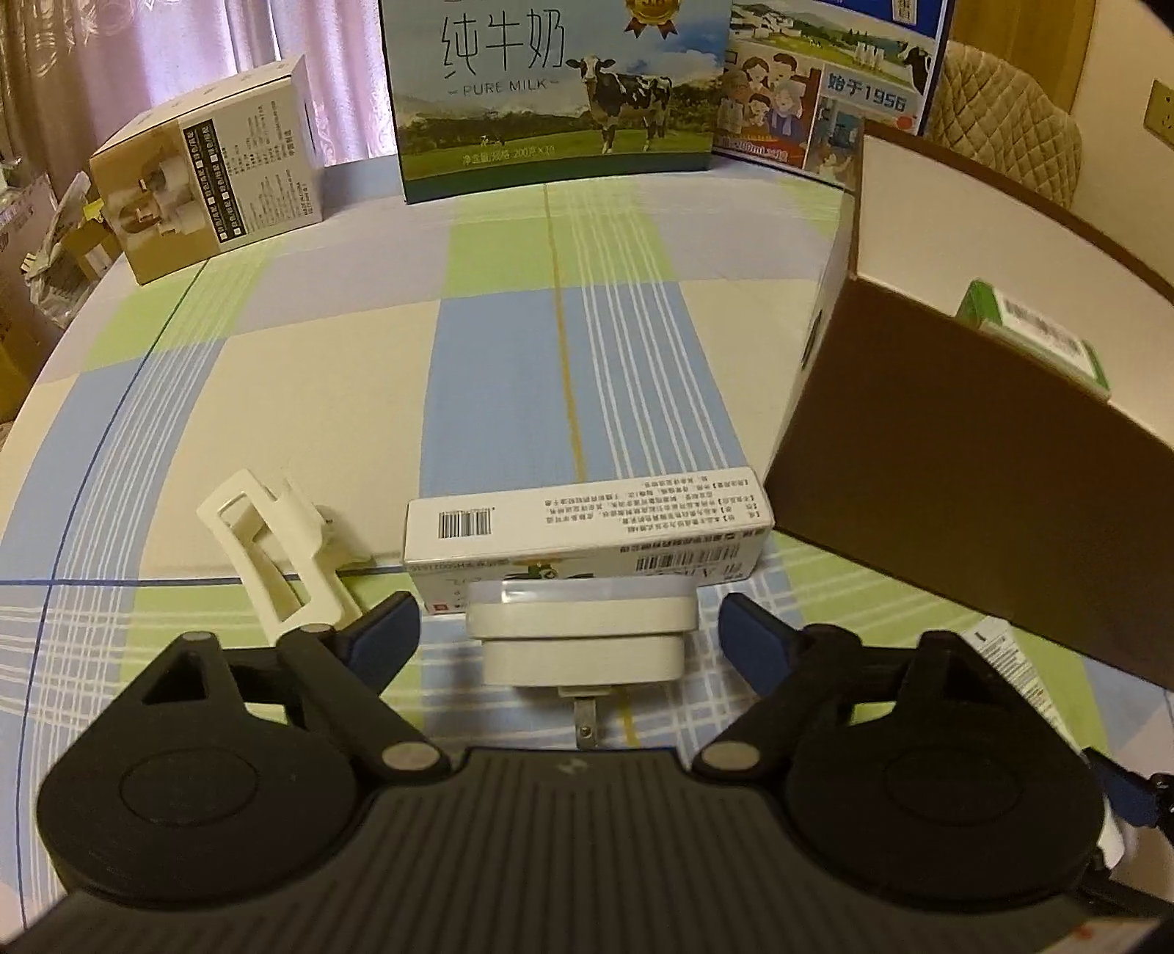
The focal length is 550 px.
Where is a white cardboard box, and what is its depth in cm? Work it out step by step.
Pixel: (703, 525)
Endpoints: (405, 558), (772, 522)
Apparent size = sqrt((772 - 405)**2 + (558 - 522)**2) = 369 px
Physical size ~ 12.4 cm
Depth = focal length * physical size / apparent size = 550 * 12.4 / 369 = 18.5 cm
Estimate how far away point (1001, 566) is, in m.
0.165
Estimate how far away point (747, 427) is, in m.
0.254
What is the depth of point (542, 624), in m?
0.127
